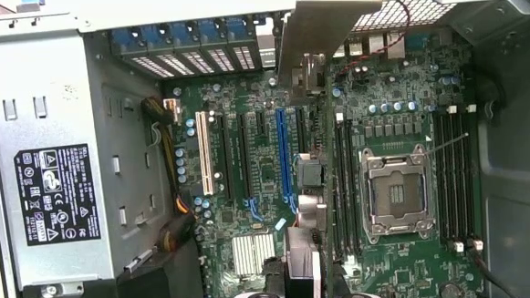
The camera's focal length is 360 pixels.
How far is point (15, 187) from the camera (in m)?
0.236
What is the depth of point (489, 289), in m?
0.384
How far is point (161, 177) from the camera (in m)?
0.355
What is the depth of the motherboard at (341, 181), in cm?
38.2
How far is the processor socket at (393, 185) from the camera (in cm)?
38.8
